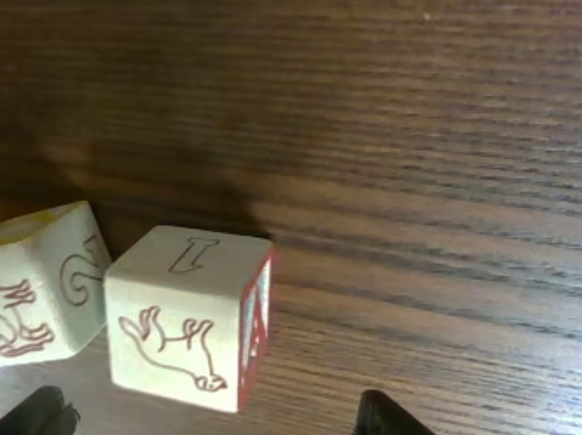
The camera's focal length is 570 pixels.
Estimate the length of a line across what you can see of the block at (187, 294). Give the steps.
True span ≈ 4.0 cm
Edges: (175, 398), (196, 230)
Span in pixels = √((196 − 175)² + (398 − 230)²) = 169 px
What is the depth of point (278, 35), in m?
0.123
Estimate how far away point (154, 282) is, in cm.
11.8
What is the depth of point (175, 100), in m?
0.136
